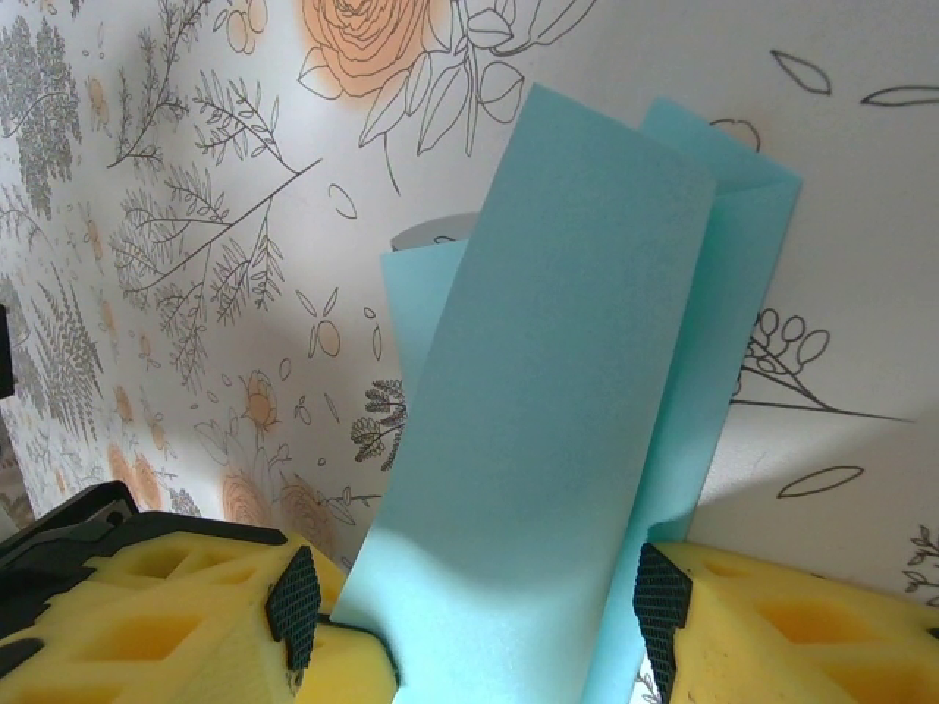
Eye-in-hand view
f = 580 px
* **fingertip-to-light blue paper at (480, 575) distance:** 0.6 centimeters
